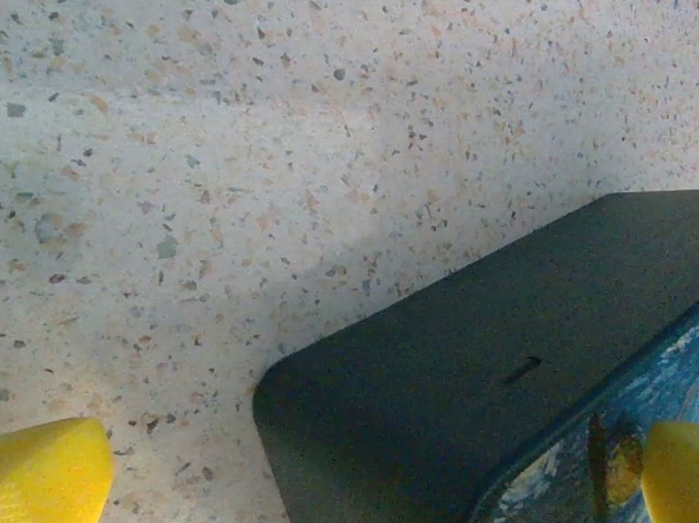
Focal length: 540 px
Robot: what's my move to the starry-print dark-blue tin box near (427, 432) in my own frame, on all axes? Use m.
0.009 to the right, 0.009 up, 0.004 back
